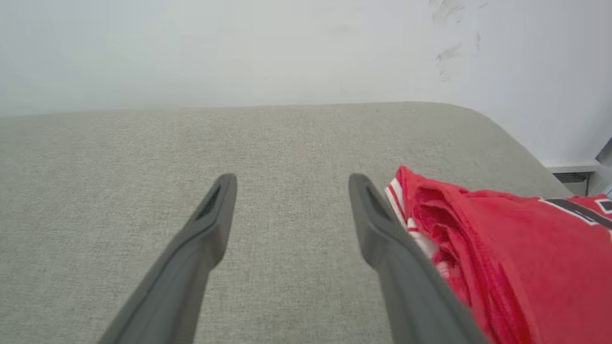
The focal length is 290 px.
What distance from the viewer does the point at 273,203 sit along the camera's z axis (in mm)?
259

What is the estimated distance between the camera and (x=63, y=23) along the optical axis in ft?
1.526

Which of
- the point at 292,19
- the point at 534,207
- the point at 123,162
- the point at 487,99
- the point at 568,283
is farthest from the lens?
the point at 487,99

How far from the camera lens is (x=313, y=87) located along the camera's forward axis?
573mm

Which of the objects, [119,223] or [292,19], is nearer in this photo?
[119,223]

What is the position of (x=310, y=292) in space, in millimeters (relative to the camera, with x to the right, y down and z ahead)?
(3, 84, 200)

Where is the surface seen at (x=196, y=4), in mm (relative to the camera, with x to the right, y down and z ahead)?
(-189, -289, 468)

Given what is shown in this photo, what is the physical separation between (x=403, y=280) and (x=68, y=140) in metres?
0.425

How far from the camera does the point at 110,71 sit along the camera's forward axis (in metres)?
0.523

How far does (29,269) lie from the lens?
19.8 centimetres

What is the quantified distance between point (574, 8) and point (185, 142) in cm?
71.2

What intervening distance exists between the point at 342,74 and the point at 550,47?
41.0 cm

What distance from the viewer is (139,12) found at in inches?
18.37

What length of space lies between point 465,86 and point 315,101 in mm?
310

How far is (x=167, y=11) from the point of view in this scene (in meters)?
0.470

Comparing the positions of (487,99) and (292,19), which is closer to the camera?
(292,19)

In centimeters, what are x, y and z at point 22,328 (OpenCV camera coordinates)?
(-18.6, 10.3, 16.8)

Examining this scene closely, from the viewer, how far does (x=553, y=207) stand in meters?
0.231

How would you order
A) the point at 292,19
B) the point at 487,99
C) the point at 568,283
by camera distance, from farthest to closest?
the point at 487,99, the point at 292,19, the point at 568,283

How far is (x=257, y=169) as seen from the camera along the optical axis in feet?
0.970

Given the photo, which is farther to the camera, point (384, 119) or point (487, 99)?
point (487, 99)

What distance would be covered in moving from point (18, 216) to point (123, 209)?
98 millimetres

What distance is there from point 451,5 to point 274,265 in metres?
0.534
